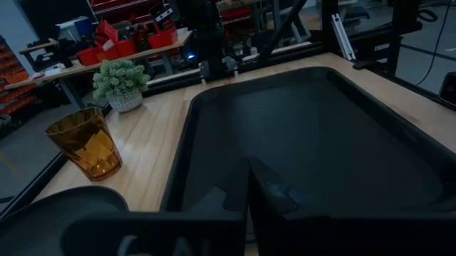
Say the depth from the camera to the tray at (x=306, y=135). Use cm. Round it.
39

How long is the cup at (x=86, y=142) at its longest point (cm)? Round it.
13

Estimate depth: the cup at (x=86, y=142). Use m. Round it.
0.37

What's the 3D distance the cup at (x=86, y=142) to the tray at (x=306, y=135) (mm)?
363

